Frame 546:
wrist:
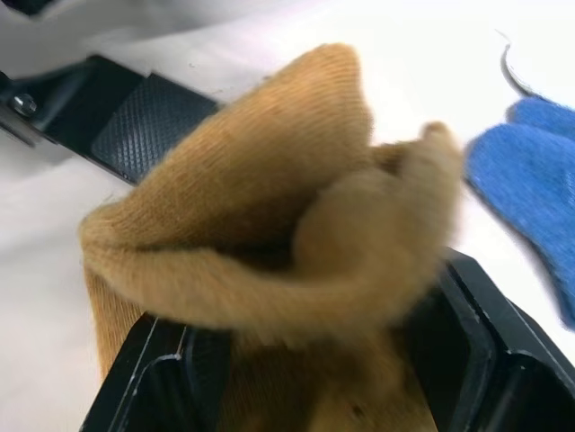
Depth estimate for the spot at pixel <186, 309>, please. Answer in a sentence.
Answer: The distance between the lens and the spot at pixel <186, 309> is 6.5 centimeters.
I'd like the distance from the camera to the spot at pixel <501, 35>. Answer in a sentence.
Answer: The depth at the spot at pixel <501, 35> is 22.2 centimeters.
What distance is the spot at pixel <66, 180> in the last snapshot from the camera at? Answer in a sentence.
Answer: Measured from the camera, the spot at pixel <66, 180> in the last snapshot is 11.4 centimeters away.
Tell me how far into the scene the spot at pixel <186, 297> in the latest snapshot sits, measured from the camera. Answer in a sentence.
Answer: Seen from the camera, the spot at pixel <186, 297> in the latest snapshot lies at a depth of 6.5 centimeters.
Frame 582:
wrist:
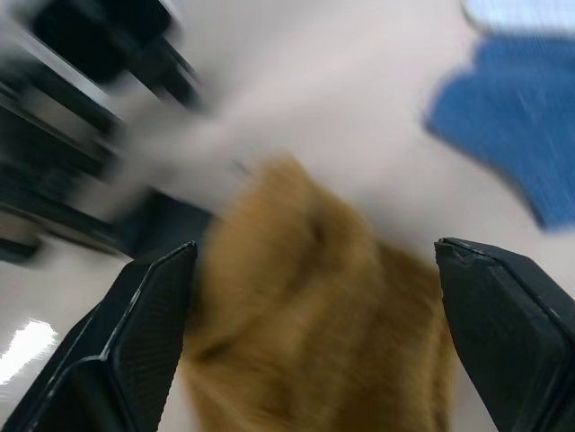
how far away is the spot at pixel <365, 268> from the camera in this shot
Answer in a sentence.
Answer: In camera coordinates, the spot at pixel <365, 268> has a depth of 9.8 centimeters.
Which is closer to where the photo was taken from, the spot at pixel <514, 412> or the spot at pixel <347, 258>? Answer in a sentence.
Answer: Of the spot at pixel <514, 412> and the spot at pixel <347, 258>, the camera is closer to the spot at pixel <514, 412>.
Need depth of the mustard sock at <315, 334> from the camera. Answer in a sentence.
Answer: From the lens, the mustard sock at <315, 334> is about 9.0 centimeters away.
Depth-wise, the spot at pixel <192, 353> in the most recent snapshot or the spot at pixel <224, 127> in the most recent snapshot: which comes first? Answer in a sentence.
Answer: Between the spot at pixel <192, 353> in the most recent snapshot and the spot at pixel <224, 127> in the most recent snapshot, the one that comes first in depth is the spot at pixel <192, 353> in the most recent snapshot.
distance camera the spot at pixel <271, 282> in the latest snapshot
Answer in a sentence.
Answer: From where the picture was taken, the spot at pixel <271, 282> in the latest snapshot is about 9.4 centimeters away.
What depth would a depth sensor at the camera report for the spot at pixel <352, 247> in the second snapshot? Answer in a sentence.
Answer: The distance from the camera to the spot at pixel <352, 247> in the second snapshot is 10.0 centimeters.
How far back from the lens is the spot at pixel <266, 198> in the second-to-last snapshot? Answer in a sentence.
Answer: The depth of the spot at pixel <266, 198> in the second-to-last snapshot is 7.0 centimeters.
